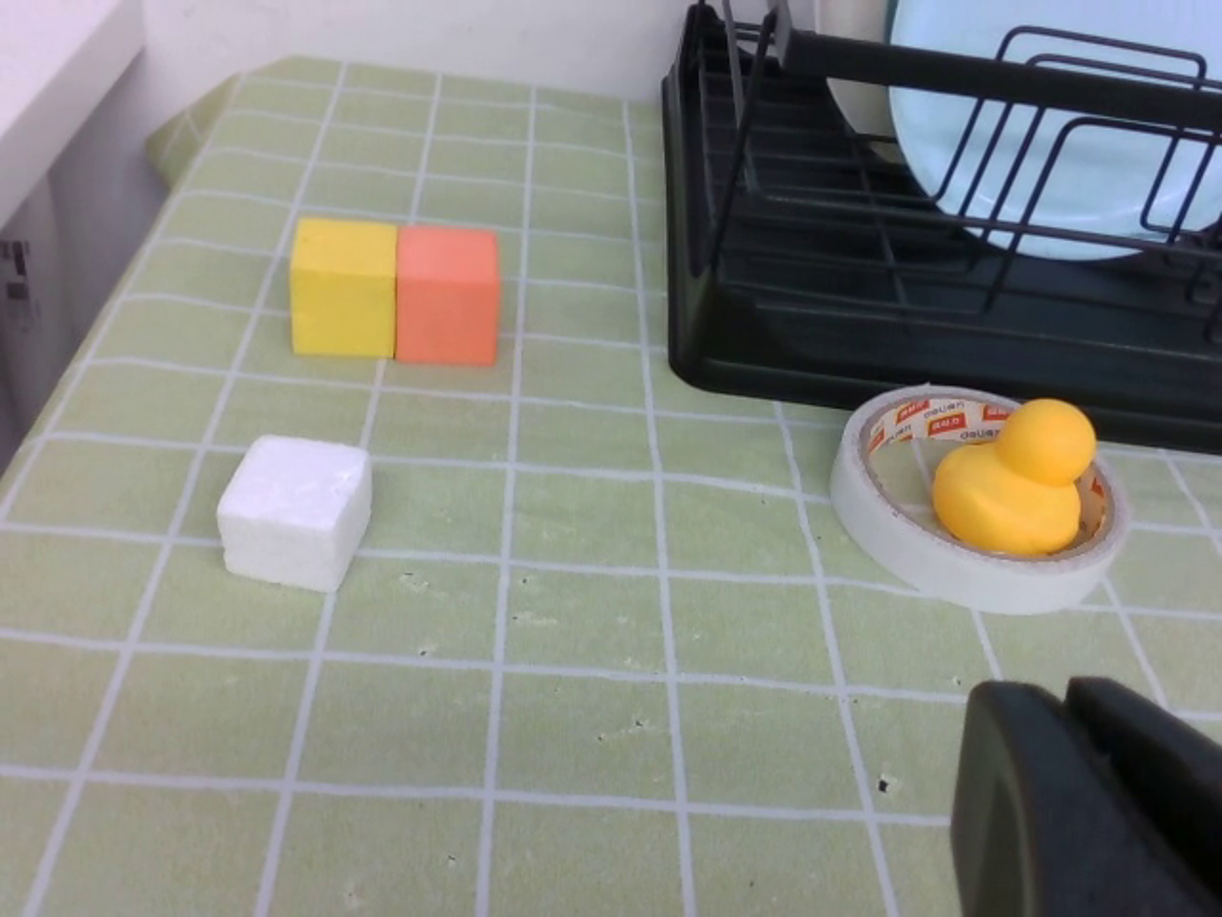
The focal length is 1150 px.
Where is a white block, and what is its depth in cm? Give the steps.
Location: (291, 507)
Edges: (221, 497), (367, 525)
Size in pixels = sqrt((367 - 221)**2 + (525 - 497)**2) = 149 px
Actual size ~ 4.2 cm
Depth = focal length * actual size / size in pixels = 1150 * 4.2 / 149 = 32.4 cm
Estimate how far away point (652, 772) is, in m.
0.295
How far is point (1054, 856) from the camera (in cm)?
7.9
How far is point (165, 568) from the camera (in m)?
0.329
